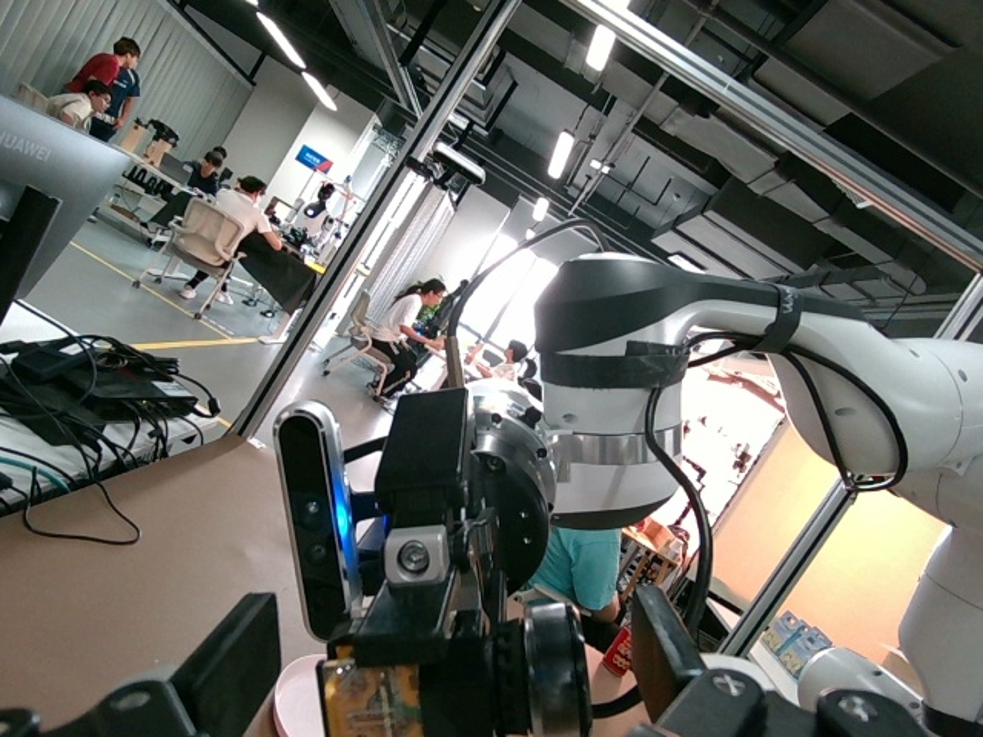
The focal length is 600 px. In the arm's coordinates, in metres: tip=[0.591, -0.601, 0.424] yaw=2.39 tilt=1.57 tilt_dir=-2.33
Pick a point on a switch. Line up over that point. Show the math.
Switch: at (377, 700)
Spot straight below the gripper: (448, 616)
Error right in the image ≈ -0.005 m
Error up in the image ≈ -0.008 m
Image right, in the arm's axes = (cos(yaw), sin(yaw)) = (cos(2.39), sin(2.39)) = (-0.731, 0.683)
Image up, in the arm's axes = (-sin(yaw), cos(yaw)) = (-0.683, -0.731)
Move = error right × image right + error up × image up = -0.005 × (-0.731, 0.683) + (-0.008) × (-0.683, -0.731) = (0.009, 0.002) m
Target = tip + move = (0.591, -0.601) + (0.009, 0.002) = (0.600, -0.599) m
Length of the move = √(0.009² + 0.002²) = 0.009 m
Lined up before the move (within 0.02 m)? 0.009 < 0.02, so yes
